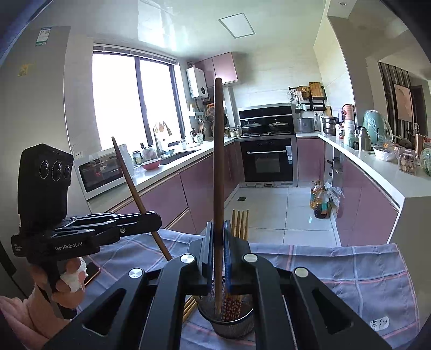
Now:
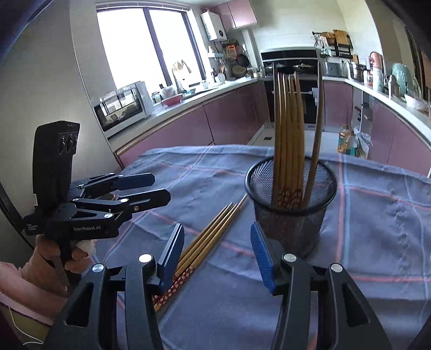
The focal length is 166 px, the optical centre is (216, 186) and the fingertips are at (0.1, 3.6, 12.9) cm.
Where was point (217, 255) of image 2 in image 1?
[185, 332]
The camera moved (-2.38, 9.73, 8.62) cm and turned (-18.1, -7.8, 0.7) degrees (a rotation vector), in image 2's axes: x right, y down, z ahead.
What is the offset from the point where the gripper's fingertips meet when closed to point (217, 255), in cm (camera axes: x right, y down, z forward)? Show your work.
Same point in image 1: (185, 332)
Lens distortion: too large to triangulate
Estimated depth ≈ 20.4 cm
Right of the camera ≈ 0.1 cm
Down from the camera ≈ 9.1 cm
Offset = (right, down, depth) - fingertips = (0.1, 9.1, 20.4) - (0.1, 3.6, 12.9) = (0.0, 5.5, 7.5) cm
Would the fingertips close on that exact spot? no
